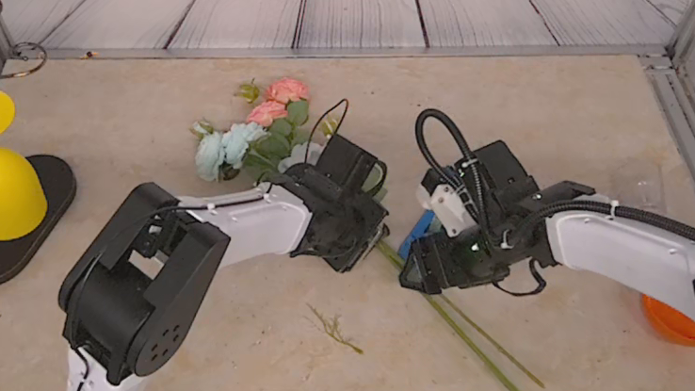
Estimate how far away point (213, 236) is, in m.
0.561
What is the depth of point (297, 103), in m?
1.108
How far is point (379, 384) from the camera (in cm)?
87.0
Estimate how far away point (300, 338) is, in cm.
91.0
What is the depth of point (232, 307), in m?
0.940
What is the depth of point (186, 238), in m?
0.553
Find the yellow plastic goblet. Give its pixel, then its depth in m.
(0, 190), 0.768 m
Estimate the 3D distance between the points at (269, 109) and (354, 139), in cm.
14.4
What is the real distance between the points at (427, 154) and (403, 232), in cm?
17.2
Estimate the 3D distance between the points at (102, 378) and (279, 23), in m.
0.769
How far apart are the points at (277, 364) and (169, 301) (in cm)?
39.9
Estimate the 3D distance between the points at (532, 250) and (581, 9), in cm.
65.3
